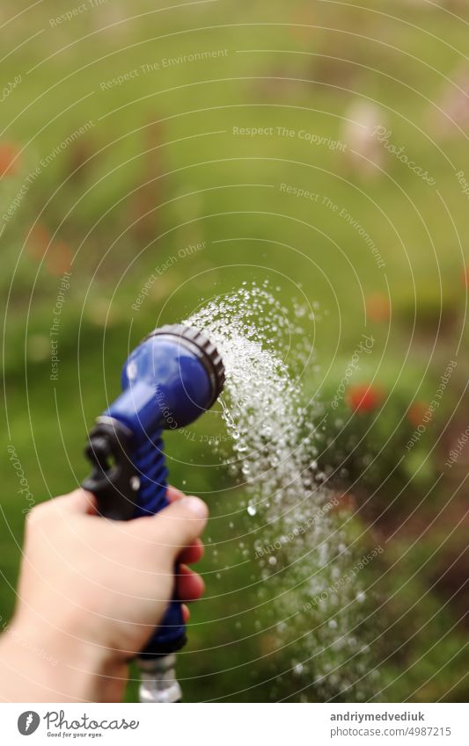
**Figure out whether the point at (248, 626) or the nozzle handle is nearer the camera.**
That's the nozzle handle.

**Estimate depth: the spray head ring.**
Estimated at 74.3 centimeters.

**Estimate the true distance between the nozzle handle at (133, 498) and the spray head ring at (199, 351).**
Best guess: 9.1 centimeters.

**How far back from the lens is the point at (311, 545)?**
Depth: 96.9 centimeters.

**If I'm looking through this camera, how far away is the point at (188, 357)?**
Somewhere near 74.2 centimeters.

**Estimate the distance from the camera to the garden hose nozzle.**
The camera is 74.5 centimeters from the garden hose nozzle.

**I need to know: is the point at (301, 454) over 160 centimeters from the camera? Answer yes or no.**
no

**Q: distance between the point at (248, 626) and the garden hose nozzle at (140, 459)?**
Roughly 26.8 centimeters in a straight line.

